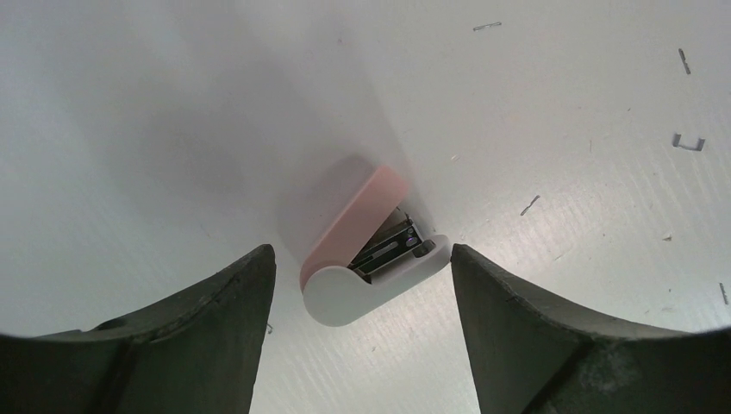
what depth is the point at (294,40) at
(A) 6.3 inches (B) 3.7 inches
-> (A) 6.3 inches
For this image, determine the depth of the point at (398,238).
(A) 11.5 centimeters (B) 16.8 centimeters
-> (B) 16.8 centimeters
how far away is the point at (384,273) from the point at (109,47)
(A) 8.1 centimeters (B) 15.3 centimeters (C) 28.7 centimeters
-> (B) 15.3 centimeters
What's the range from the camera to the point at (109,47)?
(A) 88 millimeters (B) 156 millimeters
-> (B) 156 millimeters
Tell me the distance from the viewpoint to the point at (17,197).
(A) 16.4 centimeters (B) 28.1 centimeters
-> (A) 16.4 centimeters
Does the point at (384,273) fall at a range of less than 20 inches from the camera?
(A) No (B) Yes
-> (B) Yes
